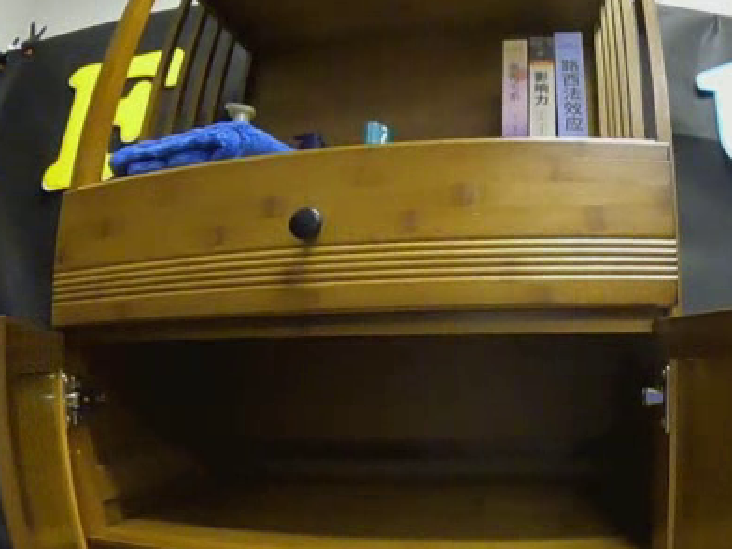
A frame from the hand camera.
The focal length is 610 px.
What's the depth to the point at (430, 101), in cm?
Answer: 90.2
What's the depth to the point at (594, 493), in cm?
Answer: 61.5
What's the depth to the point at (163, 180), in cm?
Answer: 51.8
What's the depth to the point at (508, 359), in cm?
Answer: 82.6
